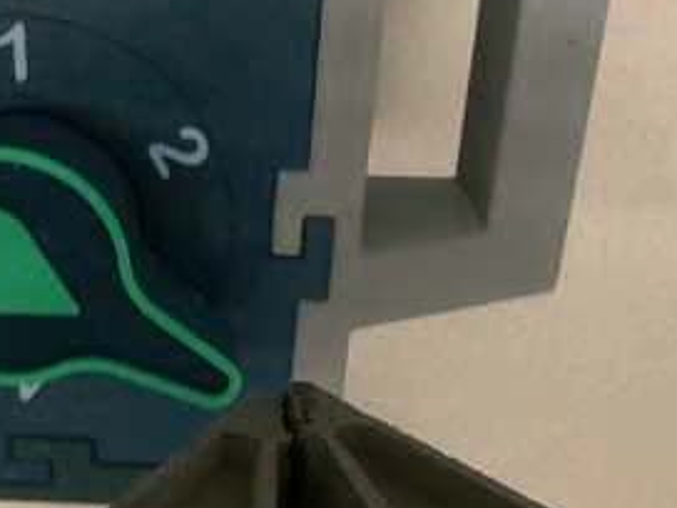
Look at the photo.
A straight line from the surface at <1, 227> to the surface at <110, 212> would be 1.7 centimetres long.
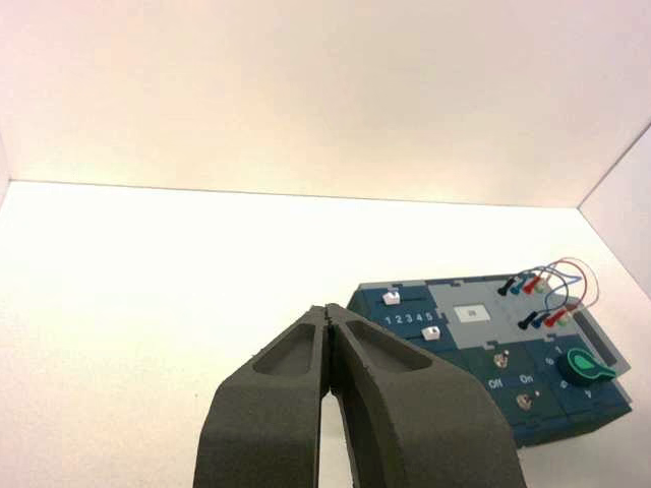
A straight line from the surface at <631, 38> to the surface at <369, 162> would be 44.6 centimetres long.
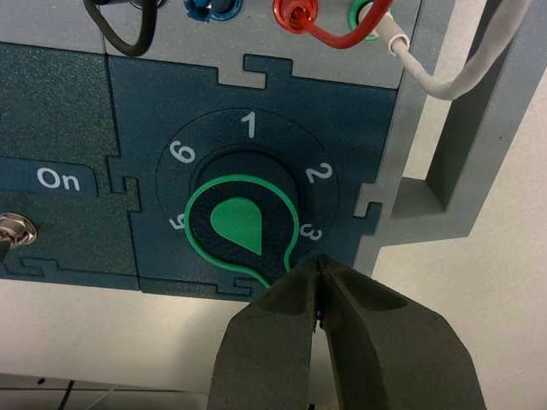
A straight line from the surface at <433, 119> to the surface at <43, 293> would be 32.8 centimetres long.
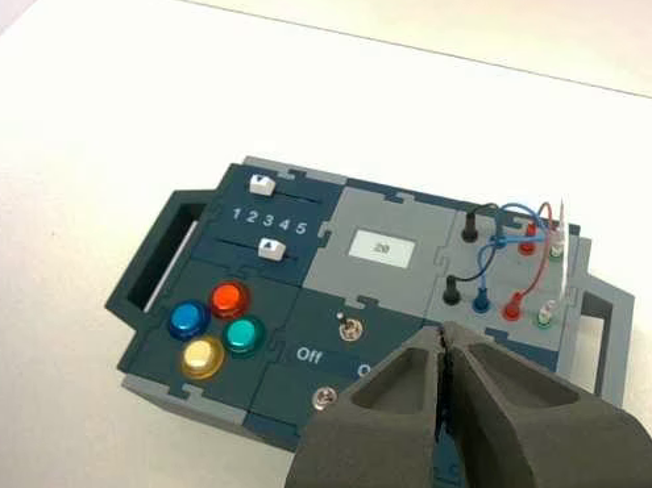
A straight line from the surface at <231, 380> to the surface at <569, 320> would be 24.7 centimetres long.
